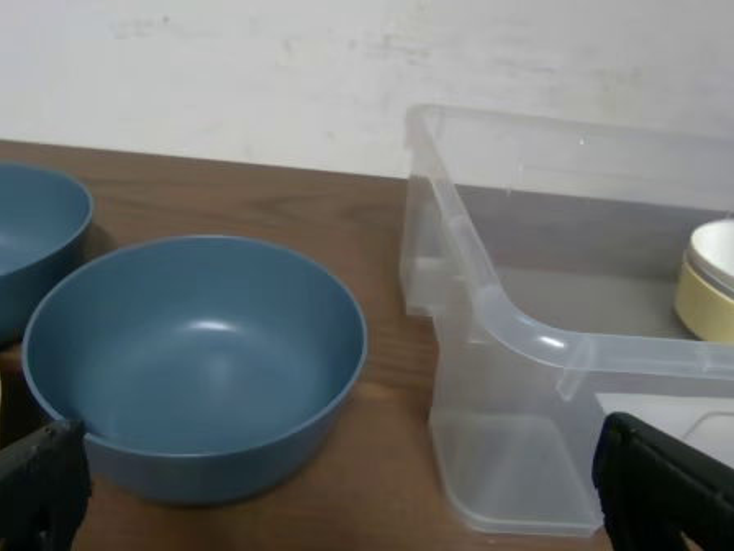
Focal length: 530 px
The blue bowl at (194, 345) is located 26 centimeters from the end effector's fingertips.
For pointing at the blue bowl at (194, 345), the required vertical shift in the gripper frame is down.
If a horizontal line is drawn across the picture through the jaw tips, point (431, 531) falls below it.
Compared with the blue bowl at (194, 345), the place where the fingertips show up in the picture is lower.
